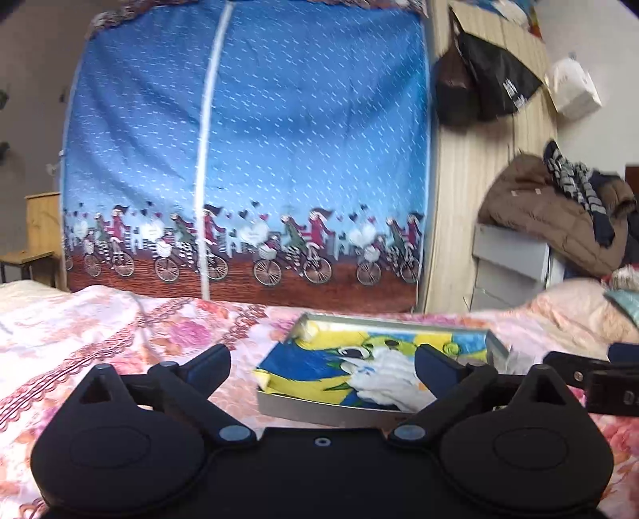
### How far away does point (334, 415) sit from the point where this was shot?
Roughly 289 mm from the viewpoint.

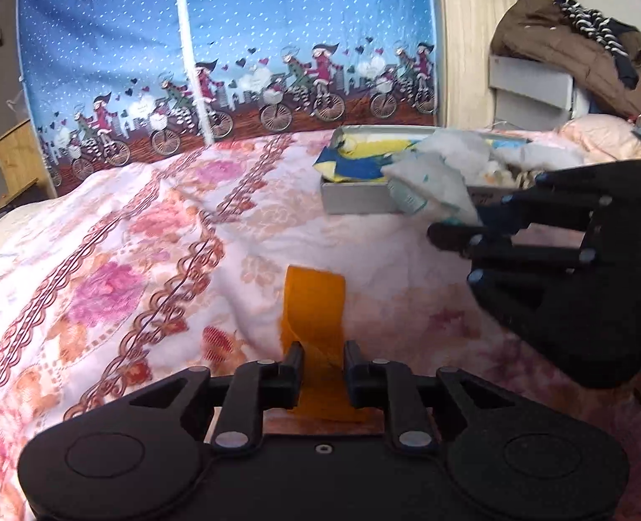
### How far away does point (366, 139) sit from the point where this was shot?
Roughly 488 mm from the viewpoint.

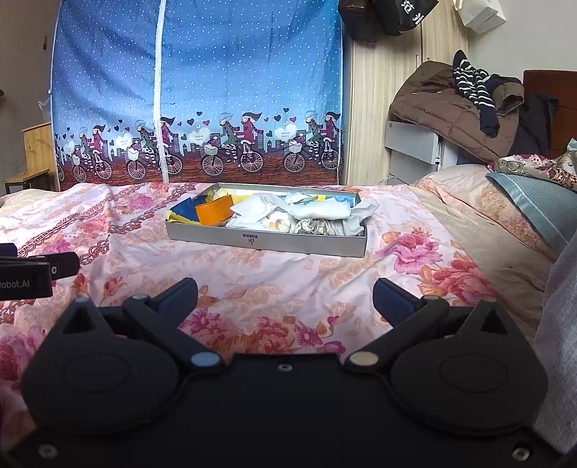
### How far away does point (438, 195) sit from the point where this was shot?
Roughly 701 mm from the viewpoint.

